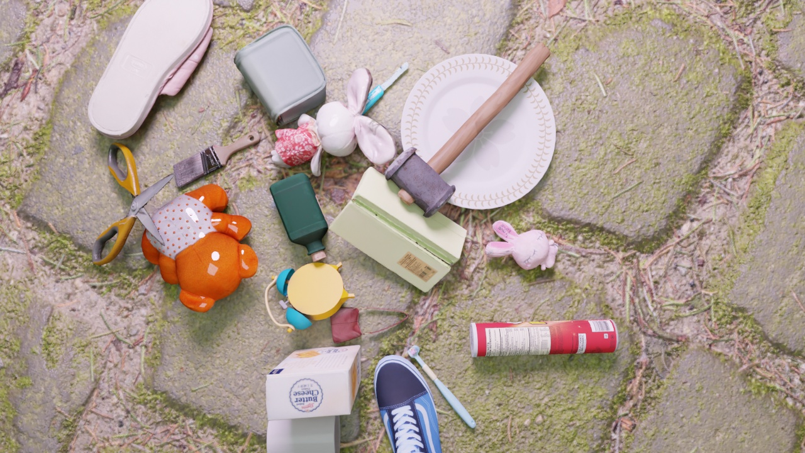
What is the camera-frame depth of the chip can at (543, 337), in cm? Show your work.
Edge pixels: (469, 339), (618, 336)
Physical size across the view ≈ 22.5 cm
Size in pixels = √((618 - 469)² + (339 - 336)²) = 149 px
Focal length ≈ 580 px
Distance from the camera = focal length × physical size / size in pixels = 580 × 22.5 / 149 = 87.6 cm
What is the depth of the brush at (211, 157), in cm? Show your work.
Edge pixels: (174, 177), (260, 135)
Physical size across the view ≈ 15.2 cm
Size in pixels = √((260 - 174)² + (177 - 135)²) = 96 px
Distance from the camera = focal length × physical size / size in pixels = 580 × 15.2 / 96 = 91.8 cm
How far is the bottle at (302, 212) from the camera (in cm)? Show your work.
Edge pixels: (286, 177), (320, 261)
Physical size across the view ≈ 13.8 cm
Size in pixels = √((320 - 286)² + (261 - 177)²) = 91 px
Distance from the camera = focal length × physical size / size in pixels = 580 × 13.8 / 91 = 88.0 cm
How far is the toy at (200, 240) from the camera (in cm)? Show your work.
Edge pixels: (165, 204), (235, 290)
Physical size across the view ≈ 16.8 cm
Size in pixels = √((235 - 165)² + (290 - 204)²) = 111 px
Distance from the camera = focal length × physical size / size in pixels = 580 × 16.8 / 111 = 87.8 cm
